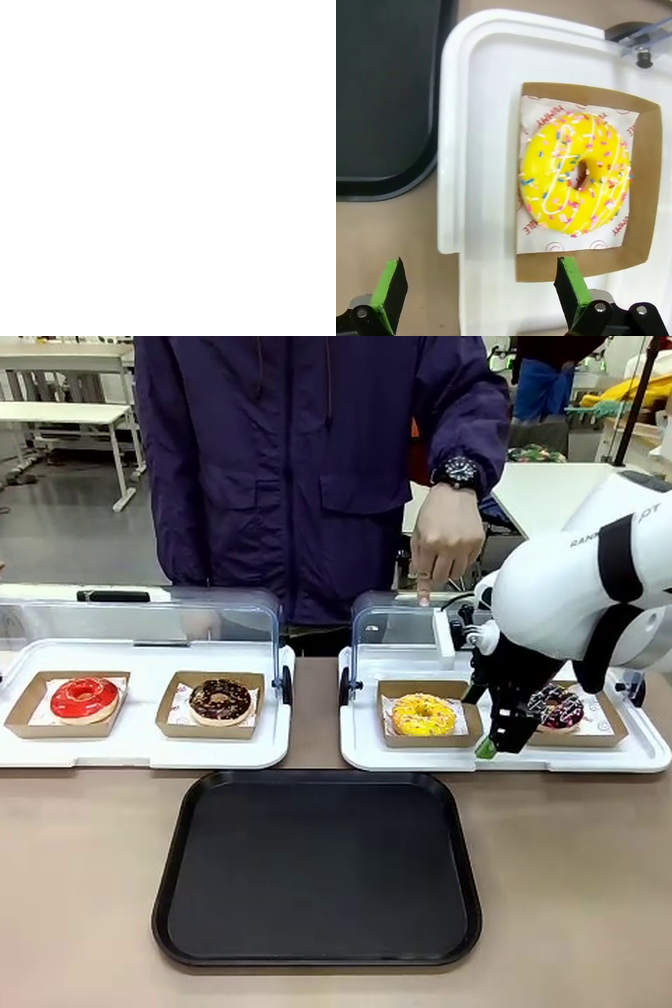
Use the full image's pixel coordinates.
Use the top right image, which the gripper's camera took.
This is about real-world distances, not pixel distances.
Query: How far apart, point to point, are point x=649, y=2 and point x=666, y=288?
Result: 33.6 cm
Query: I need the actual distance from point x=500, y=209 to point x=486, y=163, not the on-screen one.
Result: 3.8 cm
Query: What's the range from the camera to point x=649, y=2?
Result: 25.1 cm
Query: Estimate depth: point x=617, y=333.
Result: 9.2 cm
